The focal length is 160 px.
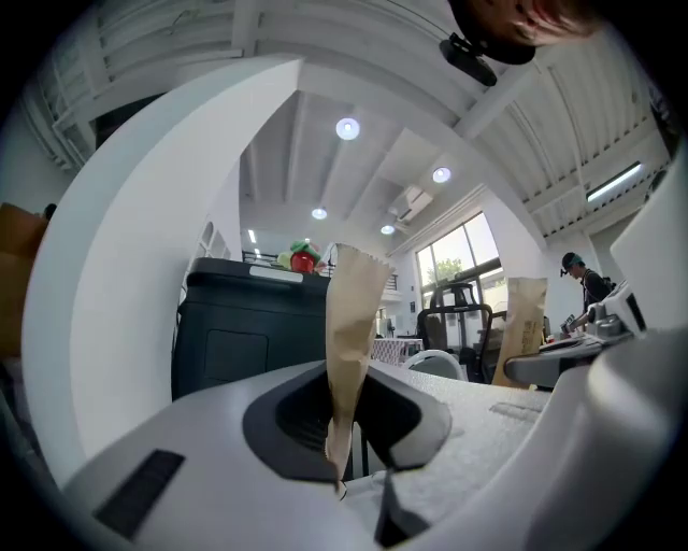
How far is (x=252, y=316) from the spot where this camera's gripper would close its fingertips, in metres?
0.356

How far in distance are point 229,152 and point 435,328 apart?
4.246 ft

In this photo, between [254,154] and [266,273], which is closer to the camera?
[266,273]

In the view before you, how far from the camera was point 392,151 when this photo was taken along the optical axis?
3808 mm

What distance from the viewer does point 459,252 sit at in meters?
4.705

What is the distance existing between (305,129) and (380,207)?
11.946ft

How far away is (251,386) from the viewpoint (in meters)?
0.062

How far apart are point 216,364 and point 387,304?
22.536 ft

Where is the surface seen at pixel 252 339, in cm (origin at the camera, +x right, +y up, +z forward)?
(-22.3, -15.3, 35.4)

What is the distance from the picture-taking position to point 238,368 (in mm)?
318

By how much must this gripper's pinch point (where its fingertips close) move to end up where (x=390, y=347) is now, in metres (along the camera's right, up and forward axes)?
(0.909, -1.293, 2.809)

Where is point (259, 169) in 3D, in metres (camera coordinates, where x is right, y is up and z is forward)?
(-2.759, 3.570, 4.442)

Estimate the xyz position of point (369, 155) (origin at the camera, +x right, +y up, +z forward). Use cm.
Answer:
(76.2, 355.6, 405.3)

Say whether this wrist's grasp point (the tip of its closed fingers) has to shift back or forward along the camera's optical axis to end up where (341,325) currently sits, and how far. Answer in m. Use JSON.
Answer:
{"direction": "back", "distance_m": 0.037}

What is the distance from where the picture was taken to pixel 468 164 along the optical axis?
1162 mm

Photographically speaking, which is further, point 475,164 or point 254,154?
point 254,154

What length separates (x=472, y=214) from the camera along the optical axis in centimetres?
413.5

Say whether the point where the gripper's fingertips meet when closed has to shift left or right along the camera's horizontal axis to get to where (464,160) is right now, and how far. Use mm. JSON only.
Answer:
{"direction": "right", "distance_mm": 1163}

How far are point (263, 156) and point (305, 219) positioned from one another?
2651mm

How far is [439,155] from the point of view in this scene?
11.925 feet

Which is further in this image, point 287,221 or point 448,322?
point 287,221

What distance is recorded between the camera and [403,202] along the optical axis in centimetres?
488.7

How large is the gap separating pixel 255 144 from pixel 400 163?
434.3cm

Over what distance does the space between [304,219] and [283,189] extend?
134.7cm

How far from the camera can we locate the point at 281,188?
5.259 m

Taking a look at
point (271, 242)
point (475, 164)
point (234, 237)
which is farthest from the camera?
point (271, 242)

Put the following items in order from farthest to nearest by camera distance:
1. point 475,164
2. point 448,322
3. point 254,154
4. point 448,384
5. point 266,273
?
point 254,154 > point 475,164 > point 448,322 > point 266,273 > point 448,384
